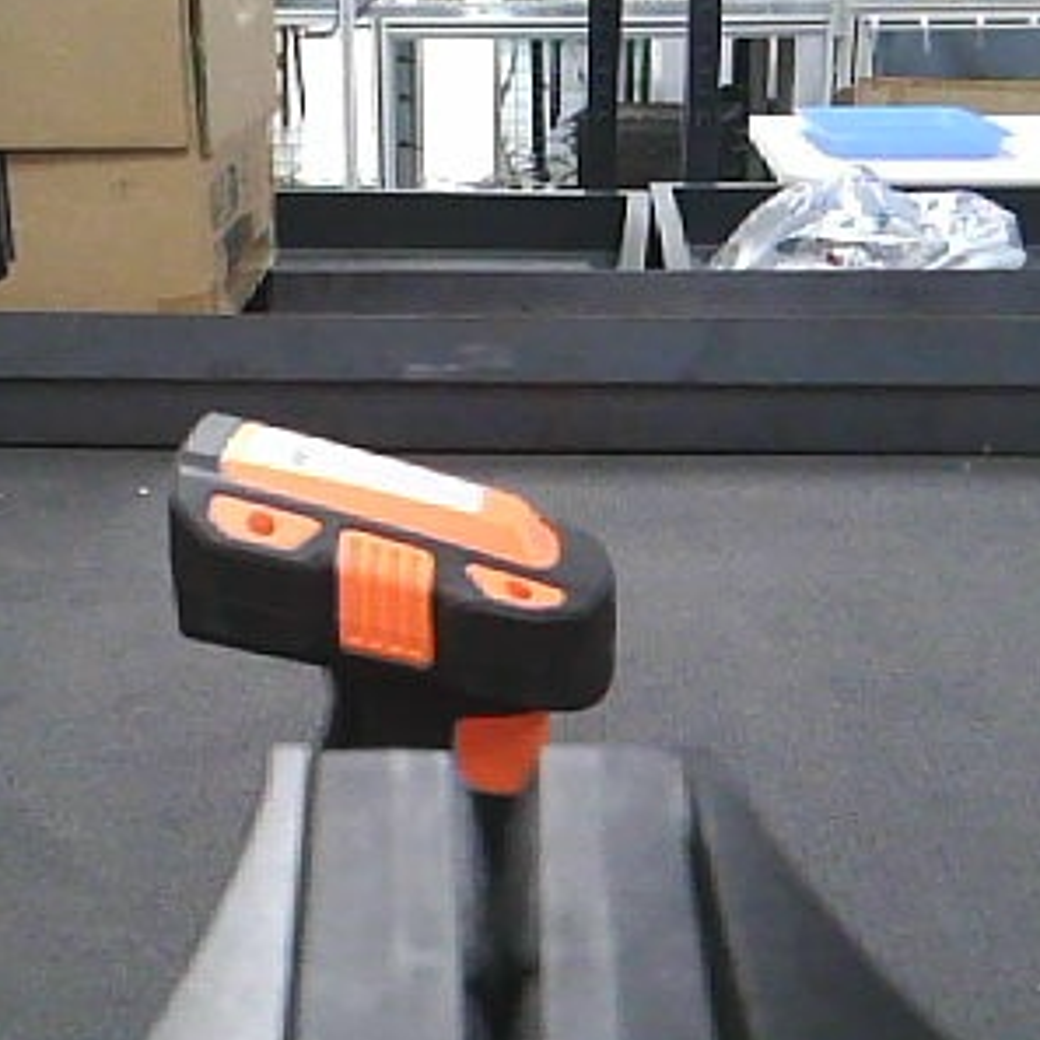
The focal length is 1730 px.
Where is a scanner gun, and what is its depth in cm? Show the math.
Position in the image: (386, 565)
Endpoints: (172, 550), (610, 673)
Apparent size = sqrt((610 - 172)**2 + (673 - 550)**2) = 455 px
Actual size ~ 10.1 cm
Distance = focal length * actual size / apparent size = 1730 * 10.1 / 455 = 38.4 cm
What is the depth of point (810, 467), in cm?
91.7
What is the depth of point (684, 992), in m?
0.089
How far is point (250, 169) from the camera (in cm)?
108.2
